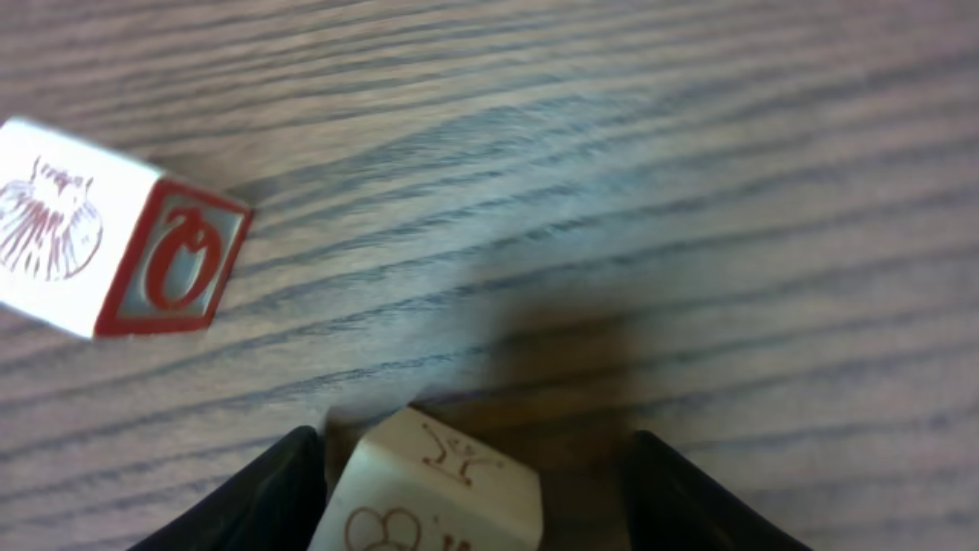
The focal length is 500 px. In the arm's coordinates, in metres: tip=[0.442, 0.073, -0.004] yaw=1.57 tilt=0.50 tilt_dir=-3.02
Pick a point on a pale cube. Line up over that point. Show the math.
Pale cube: pixel (445, 489)
Where the gripper would land: (483, 455)
Error right in the image ≈ -0.004 m
Error up in the image ≈ 0.001 m
Image right, in the arm's axes = (cos(yaw), sin(yaw)) = (cos(1.57), sin(1.57)) = (0.001, 1.000)
Image up, in the arm's axes = (-sin(yaw), cos(yaw)) = (-1.000, 0.001)
Move = error right × image right + error up × image up = -0.004 × (0.001, 1.000) + 0.001 × (-1.000, 0.001) = (-0.001, -0.004) m
Goal = tip + move = (0.442, 0.073) + (-0.001, -0.004) = (0.441, 0.069) m
Length of the move = √((-0.001)² + (-0.004)²) = 0.004 m
Lined up already (within 0.02 m)? 0.004 < 0.02, so yes
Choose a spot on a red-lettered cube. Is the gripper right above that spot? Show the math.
Red-lettered cube: pixel (124, 230)
Where the gripper would land: (483, 455)
Error right in the image ≈ -0.057 m
Error up in the image ≈ 0.040 m
Image right, in the arm's axes = (cos(yaw), sin(yaw)) = (cos(1.57), sin(1.57)) = (0.001, 1.000)
Image up, in the arm's axes = (-sin(yaw), cos(yaw)) = (-1.000, 0.001)
Move = error right × image right + error up × image up = -0.057 × (0.001, 1.000) + 0.040 × (-1.000, 0.001) = (-0.040, -0.057) m
Goal = tip + move = (0.442, 0.073) + (-0.040, -0.057) = (0.402, 0.016) m
Length of the move = √((-0.040)² + (-0.057)²) = 0.070 m
Lined up (within 0.02 m)? 0.070 ≥ 0.02, so no
